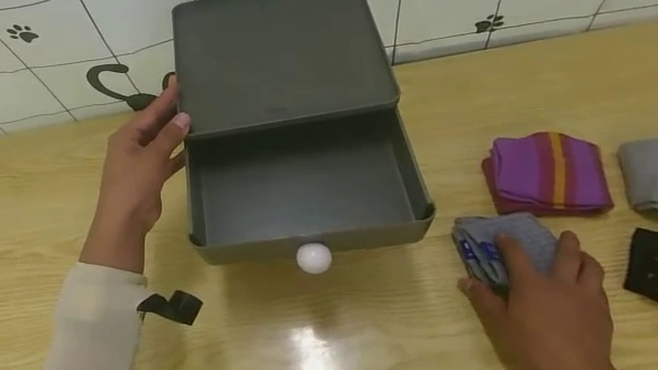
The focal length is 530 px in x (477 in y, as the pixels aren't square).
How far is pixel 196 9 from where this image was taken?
54.6cm

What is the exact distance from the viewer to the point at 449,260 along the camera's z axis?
2.073 ft

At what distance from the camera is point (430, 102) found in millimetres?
768

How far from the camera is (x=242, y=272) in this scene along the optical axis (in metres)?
0.62

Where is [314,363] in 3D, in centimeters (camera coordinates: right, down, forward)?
(-1.7, 20.5, 57.2)

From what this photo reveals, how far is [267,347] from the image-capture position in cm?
57.8

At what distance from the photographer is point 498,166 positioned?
0.65 m

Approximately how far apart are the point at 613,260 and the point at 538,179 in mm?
113

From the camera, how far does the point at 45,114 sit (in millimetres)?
707

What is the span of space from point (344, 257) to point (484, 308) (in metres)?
0.15

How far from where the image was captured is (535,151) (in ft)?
2.16

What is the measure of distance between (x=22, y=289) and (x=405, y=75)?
2.019ft

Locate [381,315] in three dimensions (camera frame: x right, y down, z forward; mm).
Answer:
(51, 153, 599)

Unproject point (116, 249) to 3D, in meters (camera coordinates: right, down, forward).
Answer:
(-0.175, 0.062, 0.418)

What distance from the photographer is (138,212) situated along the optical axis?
0.43 m
